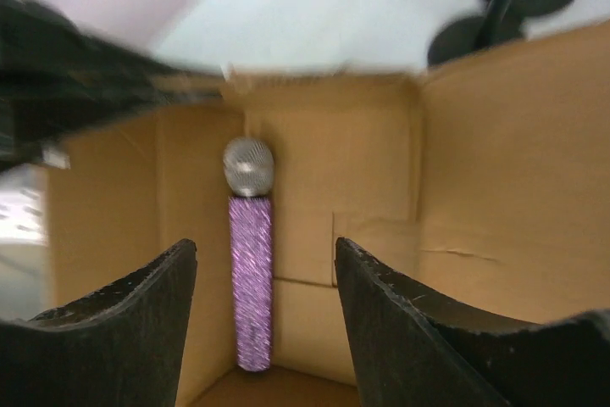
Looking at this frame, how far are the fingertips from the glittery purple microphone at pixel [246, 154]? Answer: Approximately 0.224 m.
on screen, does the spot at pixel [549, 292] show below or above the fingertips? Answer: Below.
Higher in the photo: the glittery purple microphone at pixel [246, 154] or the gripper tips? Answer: The glittery purple microphone at pixel [246, 154].
